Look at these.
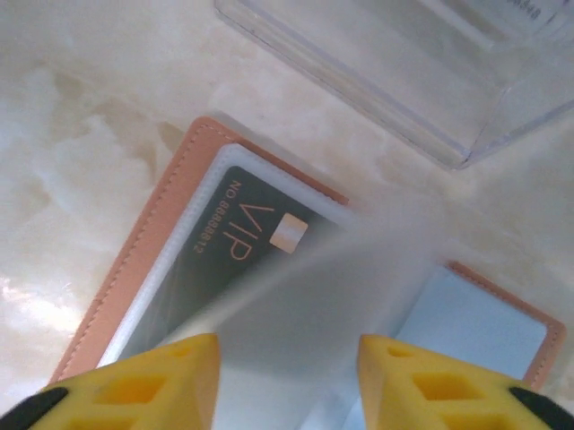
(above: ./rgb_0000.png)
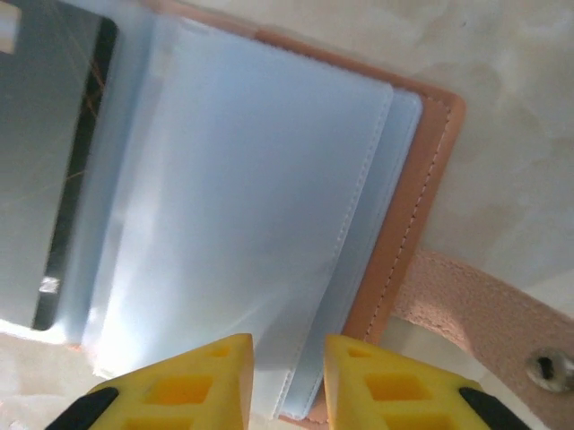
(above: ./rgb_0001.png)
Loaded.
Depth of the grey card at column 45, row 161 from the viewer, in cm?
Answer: 9.2 cm
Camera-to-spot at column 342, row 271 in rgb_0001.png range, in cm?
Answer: 9.7 cm
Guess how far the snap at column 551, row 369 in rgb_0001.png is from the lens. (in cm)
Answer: 9.1 cm
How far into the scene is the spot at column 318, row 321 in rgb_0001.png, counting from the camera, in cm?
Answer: 10.1 cm
